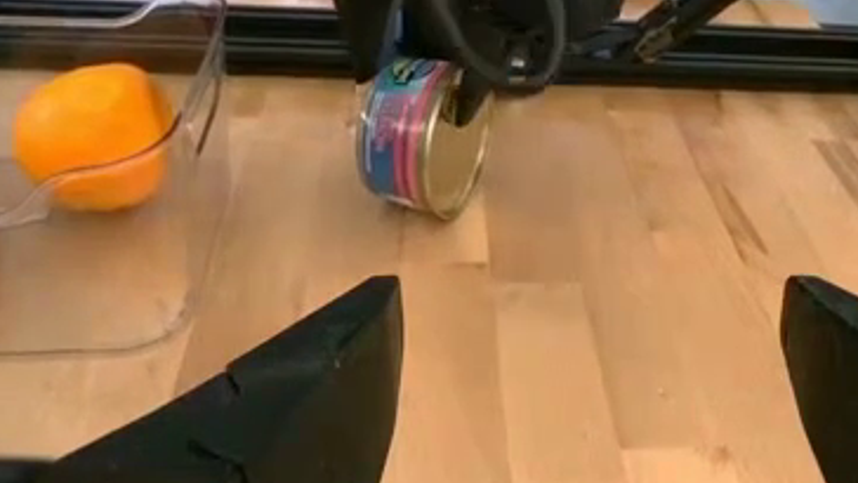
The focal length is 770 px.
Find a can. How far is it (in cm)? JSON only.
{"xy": [420, 137], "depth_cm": 37.0}
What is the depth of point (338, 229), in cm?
42.3
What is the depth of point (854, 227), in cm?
47.1
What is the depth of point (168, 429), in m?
0.064
